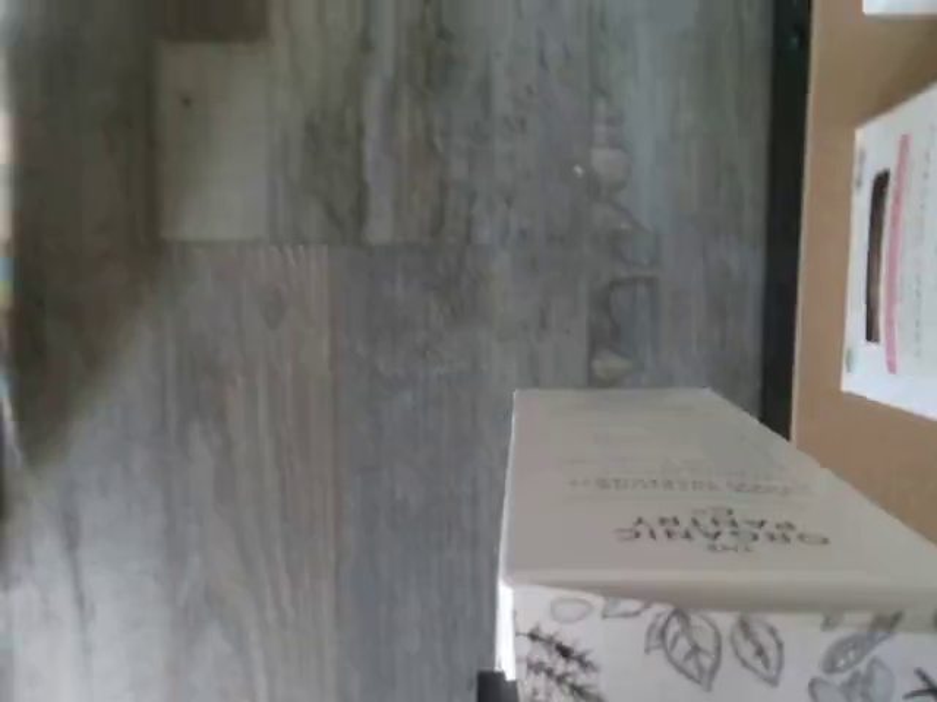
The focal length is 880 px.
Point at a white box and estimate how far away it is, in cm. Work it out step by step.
Pixel: (889, 350)
Edge pixels: (889, 113), (889, 405)
Apparent size = 405 - 113 = 292 px
Real size ~ 12.0 cm
Depth = focal length * real size / apparent size = 880 * 12.0 / 292 = 36.2 cm
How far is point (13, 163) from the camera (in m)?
0.496
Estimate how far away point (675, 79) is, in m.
0.475
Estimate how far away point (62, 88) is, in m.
0.491
